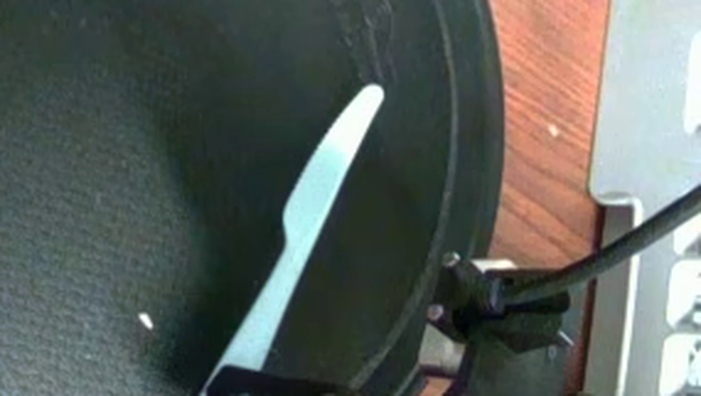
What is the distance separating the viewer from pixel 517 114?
0.464 meters

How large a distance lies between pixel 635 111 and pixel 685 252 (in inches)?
3.67

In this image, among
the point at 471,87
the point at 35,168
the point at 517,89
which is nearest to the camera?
the point at 35,168

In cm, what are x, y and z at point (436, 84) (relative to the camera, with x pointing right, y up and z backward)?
(4.3, 5.8, -41.6)

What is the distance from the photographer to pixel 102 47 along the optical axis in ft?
1.000

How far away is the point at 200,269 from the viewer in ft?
1.070

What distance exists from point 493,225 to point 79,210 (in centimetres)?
22.0

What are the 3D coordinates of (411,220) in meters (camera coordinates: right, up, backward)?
(0.029, -0.011, -0.401)

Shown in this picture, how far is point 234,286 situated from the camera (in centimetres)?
33.6

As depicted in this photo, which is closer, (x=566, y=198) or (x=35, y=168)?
(x=35, y=168)

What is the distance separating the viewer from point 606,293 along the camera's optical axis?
476mm

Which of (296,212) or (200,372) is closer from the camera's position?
(200,372)

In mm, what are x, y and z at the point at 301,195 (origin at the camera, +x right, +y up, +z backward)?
(-23, 1, -360)

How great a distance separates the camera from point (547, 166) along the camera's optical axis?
0.477 meters

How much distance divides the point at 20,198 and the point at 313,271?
0.441 feet

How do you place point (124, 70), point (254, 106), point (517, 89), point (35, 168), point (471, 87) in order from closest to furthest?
point (35, 168) → point (124, 70) → point (254, 106) → point (471, 87) → point (517, 89)

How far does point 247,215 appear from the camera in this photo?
34.2 cm

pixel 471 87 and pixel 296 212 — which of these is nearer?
pixel 296 212

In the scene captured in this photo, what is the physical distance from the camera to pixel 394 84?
399 mm

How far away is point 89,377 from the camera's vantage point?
0.293m

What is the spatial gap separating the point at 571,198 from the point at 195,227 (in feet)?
0.834

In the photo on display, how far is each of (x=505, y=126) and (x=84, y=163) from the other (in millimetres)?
230

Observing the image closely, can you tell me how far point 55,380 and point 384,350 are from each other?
0.521 feet
